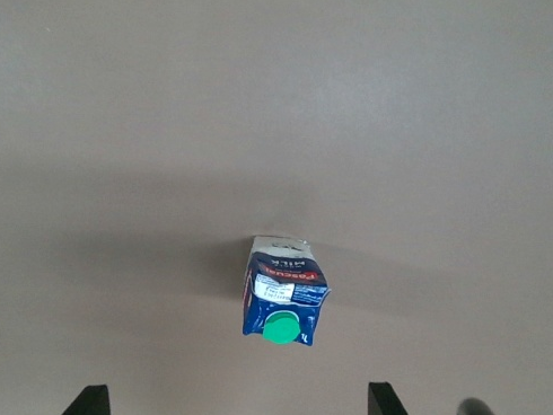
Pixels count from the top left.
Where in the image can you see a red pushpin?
Not in frame
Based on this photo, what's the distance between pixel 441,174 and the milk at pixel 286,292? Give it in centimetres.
About 30 centimetres
